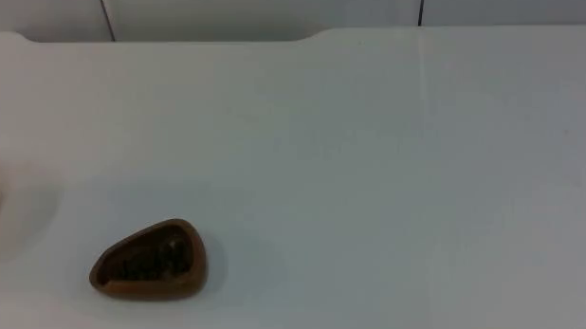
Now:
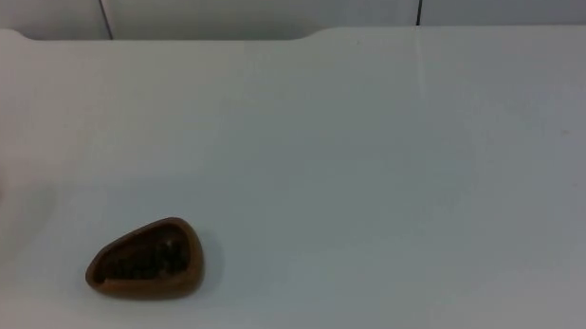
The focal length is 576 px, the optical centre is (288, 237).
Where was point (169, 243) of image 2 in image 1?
[172, 244]
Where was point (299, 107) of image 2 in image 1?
[301, 108]
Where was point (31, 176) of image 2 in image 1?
[34, 178]
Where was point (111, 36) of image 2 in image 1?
[113, 37]
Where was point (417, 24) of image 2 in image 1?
[419, 24]
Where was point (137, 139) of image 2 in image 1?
[139, 141]
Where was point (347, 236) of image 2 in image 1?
[350, 237]
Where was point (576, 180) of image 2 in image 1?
[579, 180]
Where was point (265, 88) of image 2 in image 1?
[267, 89]
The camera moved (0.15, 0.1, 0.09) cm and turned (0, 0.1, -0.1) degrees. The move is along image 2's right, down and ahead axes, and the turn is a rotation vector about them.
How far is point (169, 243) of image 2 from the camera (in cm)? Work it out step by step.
In image 1: (172, 244)
Lens distortion: small
Corrected for the turn = (172, 244) rotated by (0, -0.1, 0.1) degrees = (171, 244)
Shift in x = 171 - 169 = 2 px, too small to triangulate
Depth ≈ 49.0 cm
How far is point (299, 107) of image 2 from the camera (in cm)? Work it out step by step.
In image 1: (301, 108)
Lens distortion: small
Corrected for the turn = (301, 108) rotated by (0, -0.1, 0.1) degrees = (300, 108)
Shift in x = 300 - 299 = 1 px, too small to triangulate
Depth ≈ 63.1 cm
